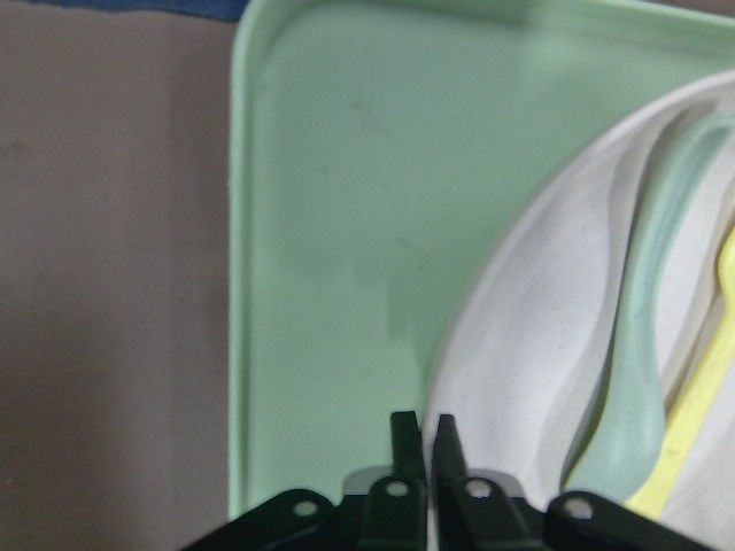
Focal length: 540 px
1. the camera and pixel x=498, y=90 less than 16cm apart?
No.
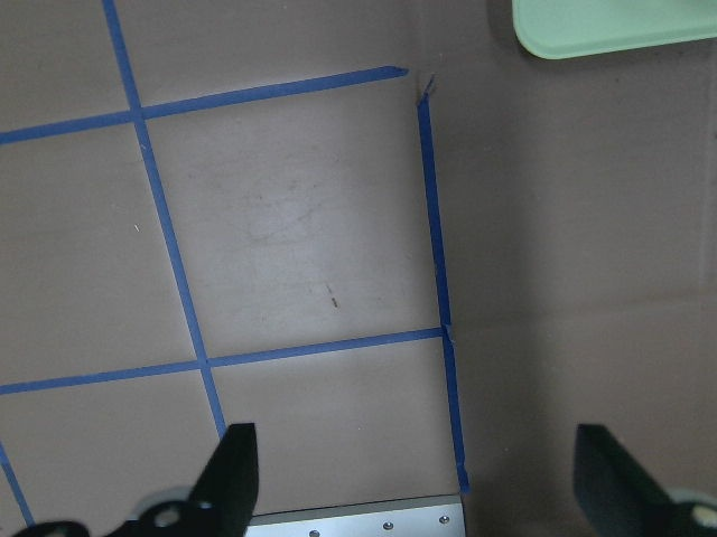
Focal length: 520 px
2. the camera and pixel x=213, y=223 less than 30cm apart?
No.
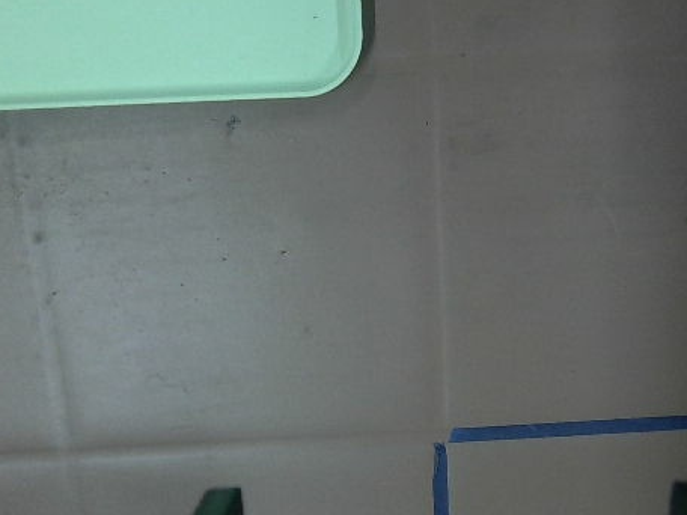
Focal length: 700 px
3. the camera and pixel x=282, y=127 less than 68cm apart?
Yes.
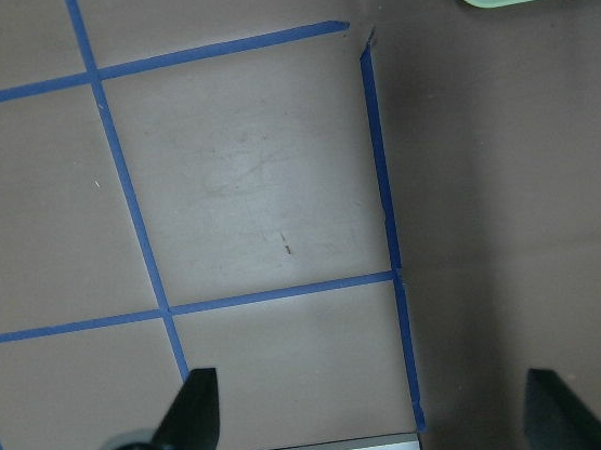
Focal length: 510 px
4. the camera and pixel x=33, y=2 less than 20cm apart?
No.
